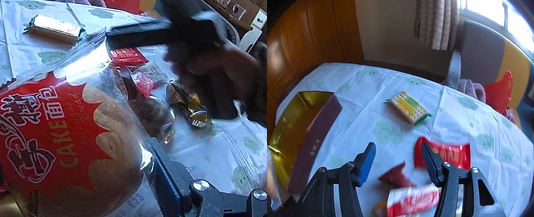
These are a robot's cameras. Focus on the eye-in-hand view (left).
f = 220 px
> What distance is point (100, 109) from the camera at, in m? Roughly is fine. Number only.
0.10
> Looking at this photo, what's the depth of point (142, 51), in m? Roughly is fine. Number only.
0.49
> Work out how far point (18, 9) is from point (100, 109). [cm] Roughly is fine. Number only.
42
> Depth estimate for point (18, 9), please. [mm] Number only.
389
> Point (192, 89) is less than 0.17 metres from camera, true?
no
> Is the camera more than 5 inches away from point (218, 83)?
yes
